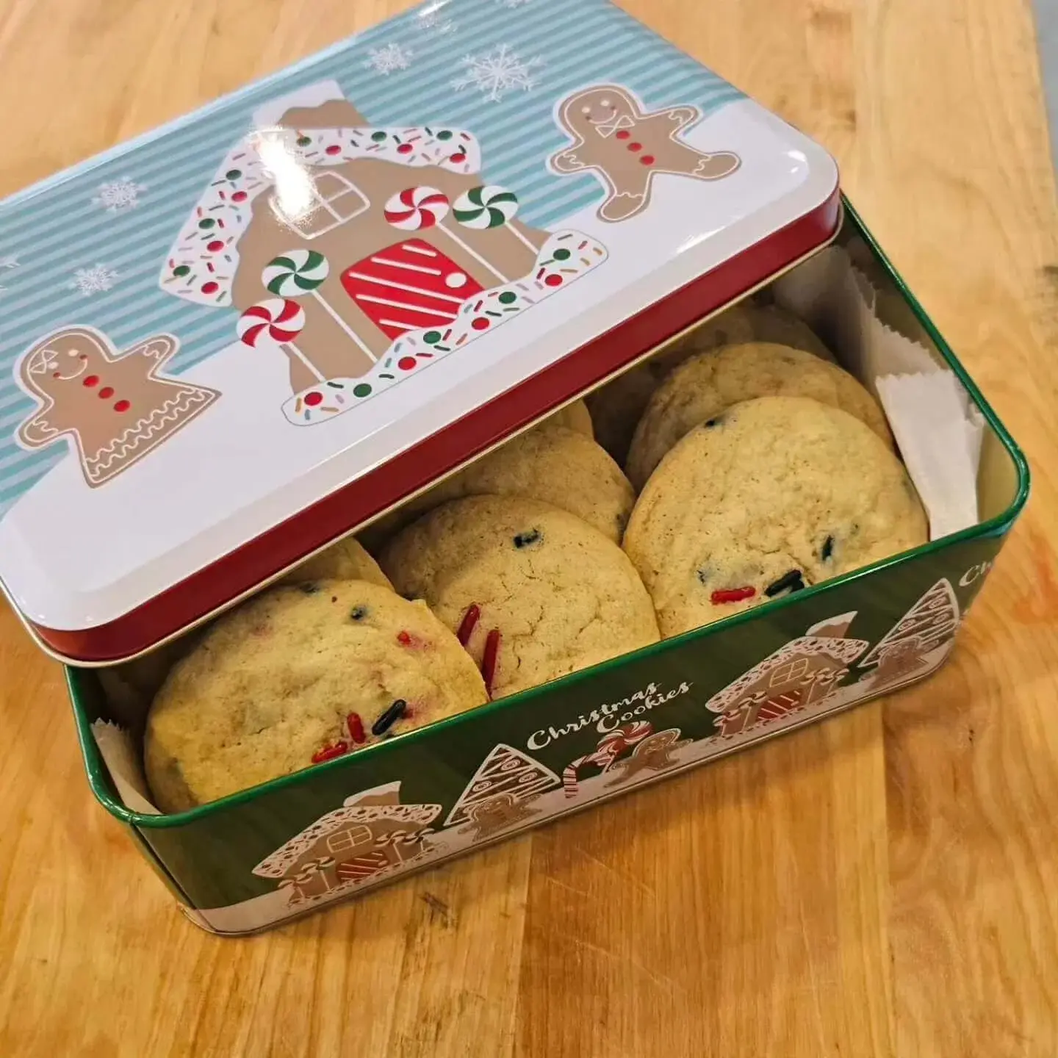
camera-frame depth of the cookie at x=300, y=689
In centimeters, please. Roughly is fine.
38 cm
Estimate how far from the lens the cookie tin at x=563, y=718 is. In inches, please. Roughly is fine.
15 in
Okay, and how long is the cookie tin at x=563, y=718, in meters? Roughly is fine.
0.21 m
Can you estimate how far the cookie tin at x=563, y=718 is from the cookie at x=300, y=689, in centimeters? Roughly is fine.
6 cm
